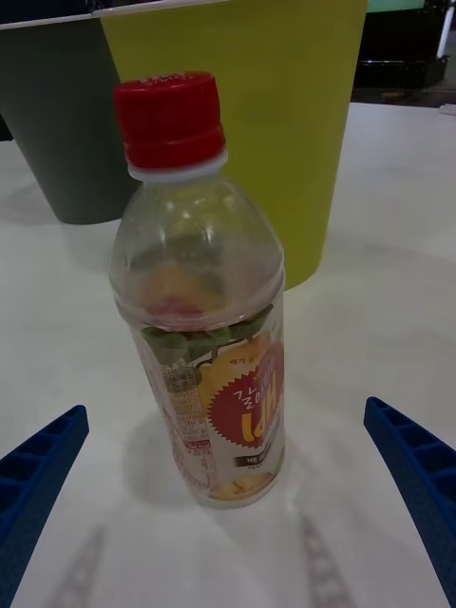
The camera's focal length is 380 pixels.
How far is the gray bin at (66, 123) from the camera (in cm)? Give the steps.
Actual span ≈ 22.6 cm
Opposite edges: (46, 26), (83, 225)
Span in pixels = √((83 − 46)² + (225 − 26)²) = 202 px
Distance from the camera = focal length × actual span ÷ span in pixels = 380 × 22.6 ÷ 202 = 42.5 cm
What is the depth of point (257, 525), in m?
0.203
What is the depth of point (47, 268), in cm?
44.0
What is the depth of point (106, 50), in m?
0.404
